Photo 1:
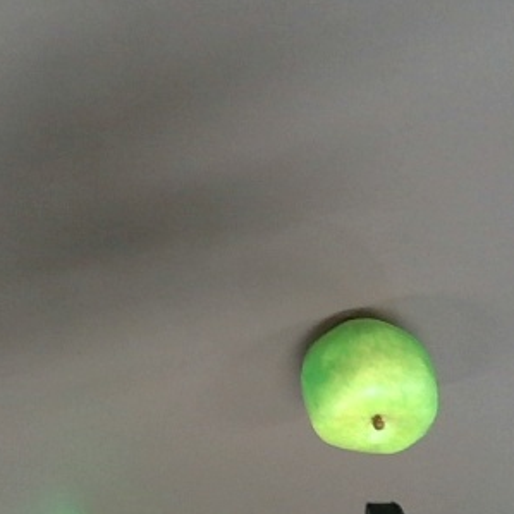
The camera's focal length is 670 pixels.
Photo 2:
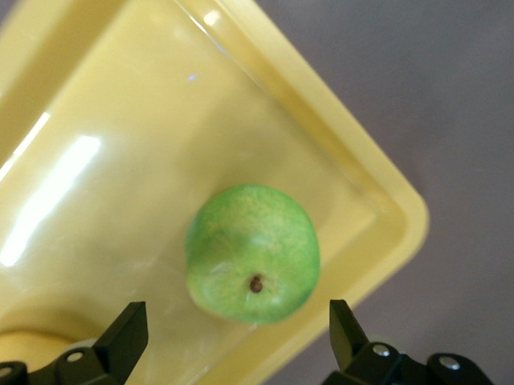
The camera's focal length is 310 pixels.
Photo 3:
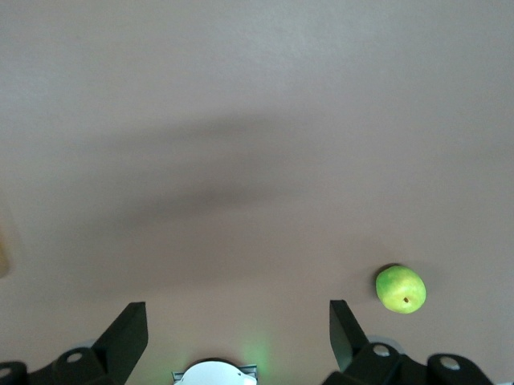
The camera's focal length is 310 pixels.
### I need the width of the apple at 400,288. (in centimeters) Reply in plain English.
roughly 7.9cm

